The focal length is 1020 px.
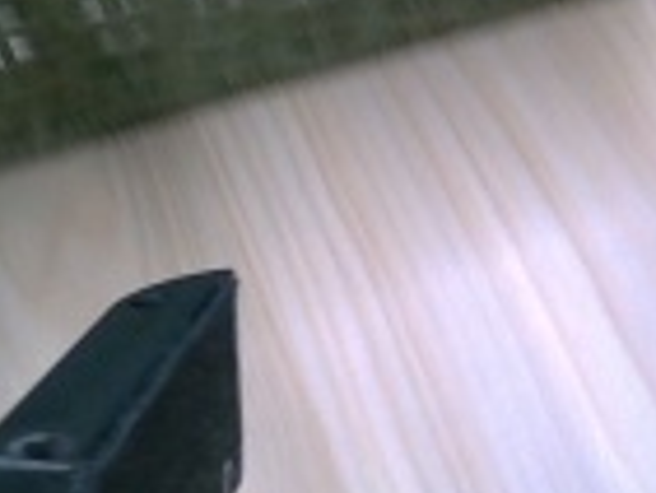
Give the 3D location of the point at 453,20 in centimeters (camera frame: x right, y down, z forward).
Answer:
(3.9, -6.8, 30.4)

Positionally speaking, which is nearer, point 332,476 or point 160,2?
point 332,476

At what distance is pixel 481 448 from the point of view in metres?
0.233

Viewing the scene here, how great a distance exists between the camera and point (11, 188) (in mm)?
291

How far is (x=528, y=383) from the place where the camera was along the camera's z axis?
9.48 inches

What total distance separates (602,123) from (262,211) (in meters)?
0.099

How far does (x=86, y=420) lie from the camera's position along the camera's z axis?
0.073 metres

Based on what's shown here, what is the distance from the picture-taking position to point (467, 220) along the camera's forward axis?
10.62 inches

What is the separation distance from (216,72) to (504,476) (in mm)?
139

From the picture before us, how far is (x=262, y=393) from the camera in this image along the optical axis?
0.247m

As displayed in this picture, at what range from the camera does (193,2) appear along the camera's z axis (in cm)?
26.9

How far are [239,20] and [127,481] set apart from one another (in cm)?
22.1

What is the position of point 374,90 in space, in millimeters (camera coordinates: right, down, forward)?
(15, -46, 299)

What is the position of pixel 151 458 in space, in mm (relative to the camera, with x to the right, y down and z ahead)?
(-13, 16, 76)

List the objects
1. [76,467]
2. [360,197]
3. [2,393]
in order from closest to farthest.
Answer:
1. [76,467]
2. [2,393]
3. [360,197]

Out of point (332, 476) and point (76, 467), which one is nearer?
point (76, 467)

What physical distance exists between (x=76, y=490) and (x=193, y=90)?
23.5 centimetres

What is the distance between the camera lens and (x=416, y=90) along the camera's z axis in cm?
29.8

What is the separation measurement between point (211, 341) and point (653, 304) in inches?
7.26

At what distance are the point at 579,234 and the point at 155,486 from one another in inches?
8.00

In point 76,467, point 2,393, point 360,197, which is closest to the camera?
point 76,467

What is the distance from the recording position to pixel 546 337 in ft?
0.811

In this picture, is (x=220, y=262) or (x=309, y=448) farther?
(x=220, y=262)
